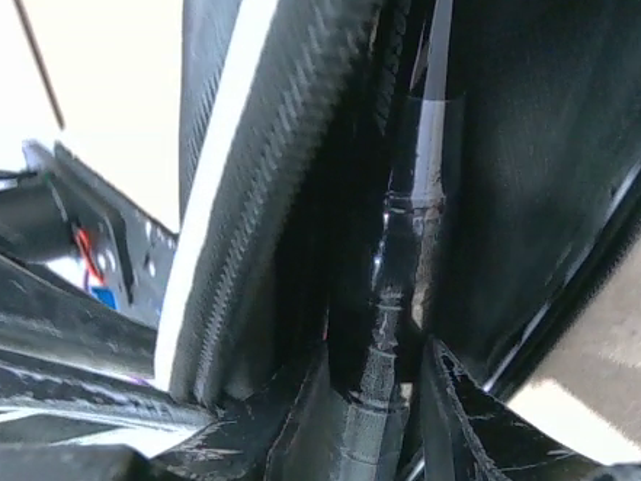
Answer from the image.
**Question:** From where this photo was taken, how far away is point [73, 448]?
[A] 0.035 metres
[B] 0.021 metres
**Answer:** A

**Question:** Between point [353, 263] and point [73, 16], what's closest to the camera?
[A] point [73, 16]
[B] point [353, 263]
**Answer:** B

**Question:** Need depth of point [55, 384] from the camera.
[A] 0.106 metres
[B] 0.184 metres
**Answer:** A

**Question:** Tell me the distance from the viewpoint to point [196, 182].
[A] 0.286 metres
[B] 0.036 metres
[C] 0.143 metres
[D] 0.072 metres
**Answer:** D

